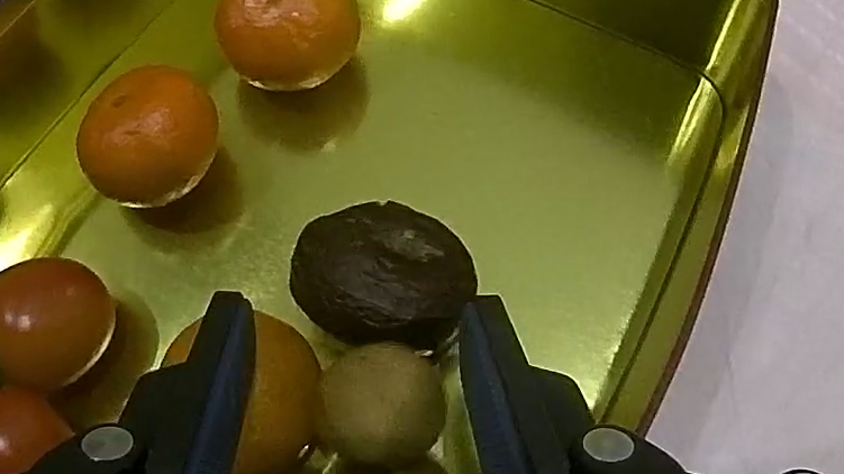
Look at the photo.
Prompt: Give your best guess for how wide the small brown fruit is.
Response: 2.5 cm.

